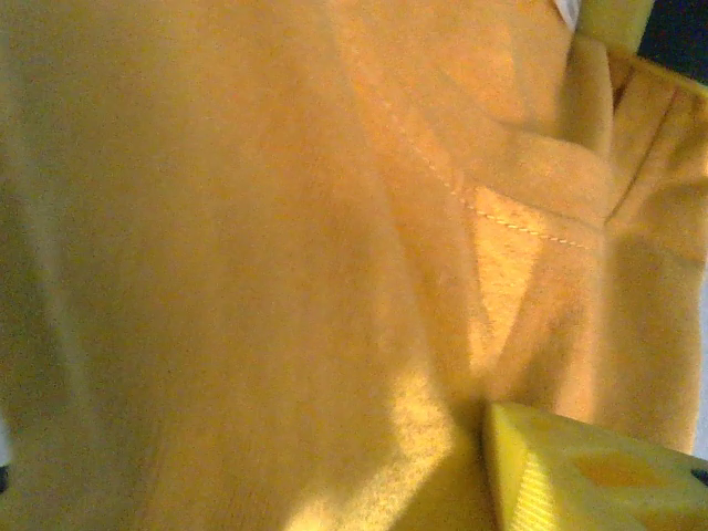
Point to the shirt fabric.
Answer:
(277, 254)

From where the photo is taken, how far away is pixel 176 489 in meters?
0.066

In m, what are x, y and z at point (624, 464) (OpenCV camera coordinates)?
(0.043, 0.031, 0.067)

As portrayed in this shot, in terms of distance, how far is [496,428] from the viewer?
0.286ft

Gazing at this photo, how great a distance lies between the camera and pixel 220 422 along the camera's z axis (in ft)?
0.237

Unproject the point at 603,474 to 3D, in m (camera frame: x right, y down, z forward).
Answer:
(0.039, 0.033, 0.066)

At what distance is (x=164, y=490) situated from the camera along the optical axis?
2.51 inches

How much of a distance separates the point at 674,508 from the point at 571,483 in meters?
0.012

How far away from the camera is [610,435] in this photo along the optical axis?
0.073 metres

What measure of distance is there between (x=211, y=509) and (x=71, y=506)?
0.79 inches

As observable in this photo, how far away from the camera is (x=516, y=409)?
8.3 cm

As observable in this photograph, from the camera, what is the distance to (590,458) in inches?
2.68

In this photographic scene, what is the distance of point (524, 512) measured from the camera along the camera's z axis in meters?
0.073

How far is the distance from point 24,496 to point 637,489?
8.4cm
